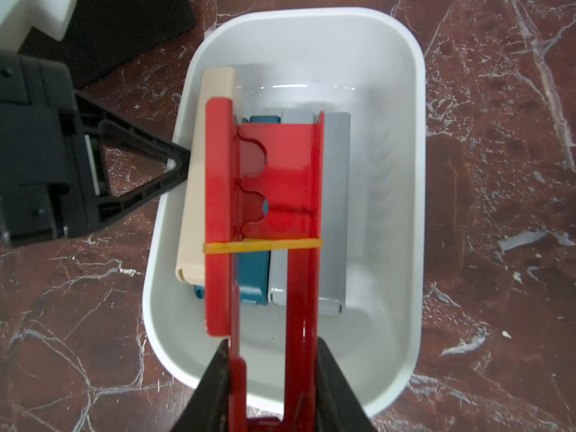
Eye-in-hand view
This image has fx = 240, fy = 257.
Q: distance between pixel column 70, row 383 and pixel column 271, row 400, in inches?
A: 8.6 inches
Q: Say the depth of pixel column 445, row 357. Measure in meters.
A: 0.192 meters
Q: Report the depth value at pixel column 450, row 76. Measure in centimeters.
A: 22.7 centimeters
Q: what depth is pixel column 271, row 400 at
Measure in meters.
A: 0.137 meters
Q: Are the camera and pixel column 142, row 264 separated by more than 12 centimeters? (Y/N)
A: Y
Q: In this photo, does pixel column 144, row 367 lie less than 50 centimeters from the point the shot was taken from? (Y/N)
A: Y
